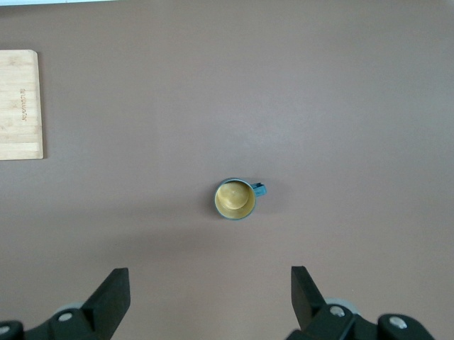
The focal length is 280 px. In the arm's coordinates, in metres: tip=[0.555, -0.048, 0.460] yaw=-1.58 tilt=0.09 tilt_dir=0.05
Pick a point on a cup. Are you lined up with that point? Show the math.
Cup: at (235, 195)
Where the gripper would land: (223, 192)
Gap right in the picture ≈ 0.027 m
Gap up in the picture ≈ -0.007 m
Picture right, in the arm's axes = (cos(yaw), sin(yaw)) = (cos(-1.58), sin(-1.58)) = (-0.009, -1.000)
Picture up, in the arm's axes = (-sin(yaw), cos(yaw)) = (1.000, -0.009)
Move = gap right * picture right + gap up * picture up = 0.027 * (-0.009, -1.000) + (-0.007) * (1.000, -0.009) = (-0.007, -0.027) m
Target = tip + move = (0.555, -0.048) + (-0.007, -0.027) = (0.548, -0.075) m
Length of the move = sqrt((-0.007)^2 + (-0.027)^2) = 0.028 m
Lined up (within 0.02 m)? 0.028 >= 0.02, so no
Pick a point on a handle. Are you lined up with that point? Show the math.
Handle: at (259, 188)
Where the gripper would land: (223, 192)
Gap right in the picture ≈ 0.078 m
Gap up in the picture ≈ 0.010 m
Picture right, in the arm's axes = (cos(yaw), sin(yaw)) = (cos(-1.58), sin(-1.58)) = (-0.009, -1.000)
Picture up, in the arm's axes = (-sin(yaw), cos(yaw)) = (1.000, -0.009)
Move = gap right * picture right + gap up * picture up = 0.078 * (-0.009, -1.000) + 0.010 * (1.000, -0.009) = (0.009, -0.078) m
Target = tip + move = (0.555, -0.048) + (0.009, -0.078) = (0.564, -0.126) m
Length of the move = sqrt(0.009^2 + (-0.078)^2) = 0.079 m
Lined up (within 0.02 m)? 0.079 >= 0.02, so no
